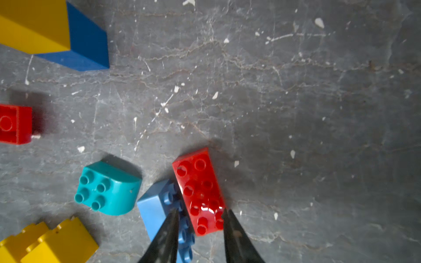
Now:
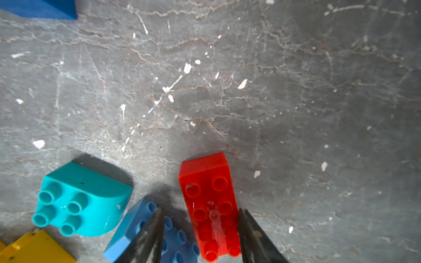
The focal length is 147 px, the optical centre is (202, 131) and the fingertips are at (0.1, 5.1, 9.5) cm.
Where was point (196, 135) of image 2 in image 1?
[186, 135]
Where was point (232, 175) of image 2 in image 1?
[215, 164]
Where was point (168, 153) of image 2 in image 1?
[166, 150]
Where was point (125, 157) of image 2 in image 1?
[136, 155]
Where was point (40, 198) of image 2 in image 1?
[80, 181]
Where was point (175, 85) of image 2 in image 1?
[169, 101]
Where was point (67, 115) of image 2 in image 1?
[100, 128]
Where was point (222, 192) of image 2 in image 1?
[204, 173]
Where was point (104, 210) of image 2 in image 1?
[121, 193]
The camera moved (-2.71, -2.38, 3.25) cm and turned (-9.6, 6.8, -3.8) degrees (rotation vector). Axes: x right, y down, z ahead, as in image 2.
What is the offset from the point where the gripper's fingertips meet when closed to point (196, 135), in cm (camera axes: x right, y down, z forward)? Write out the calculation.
Same point in image 1: (186, 135)
Lens distortion: small
Corrected for the turn = (186, 135) rotated by (9.6, -6.8, 3.8) degrees = (168, 108)
Parallax in x = 168 - 196 = -28 px
Pixels from centre = 168 - 202 = -34 px
Depth = (focal length * move right - pixels from centre * move ahead) / parallax = (147 * (-2.71) - (-34) * 3.25) / (-28) = (-398.37 - (-110.5)) / (-28) = -287.87 / (-28) = 10.3 cm
Right of the camera = (x - centre x) * depth / focal length = (196 - 202) * 10.3 / 147 = -0.4 cm
Down from the camera = (y - centre y) * depth / focal length = (135 - 131) * 10.3 / 147 = 0.3 cm
From the fingertips = (right, down, depth) - fingertips = (-0.4, 0.3, 10.3) - (0.1, 5.1, 9.5) = (-0.5, -4.8, 0.8) cm
Would the fingertips close on that exact spot? no
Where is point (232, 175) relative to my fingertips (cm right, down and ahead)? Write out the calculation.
Same point in image 1: (215, 164)
Lens distortion: small
Corrected for the turn = (215, 164) rotated by (9.6, -6.8, 3.8) degrees = (196, 139)
Parallax in x = 196 - 232 = -36 px
Pixels from centre = 196 - 202 = -6 px
Depth = (focal length * move right - pixels from centre * move ahead) / parallax = (147 * (-2.71) - (-6) * 3.25) / (-36) = (-398.37 - (-19.5)) / (-36) = -378.87 / (-36) = 10.5 cm
Right of the camera ~ 2.1 cm
Down from the camera ~ 2.9 cm
From the fingertips = (right, down, depth) - fingertips = (2.1, 2.9, 10.5) - (0.1, 5.1, 9.5) = (2.0, -2.2, 1.0) cm
Would the fingertips close on that exact spot? no
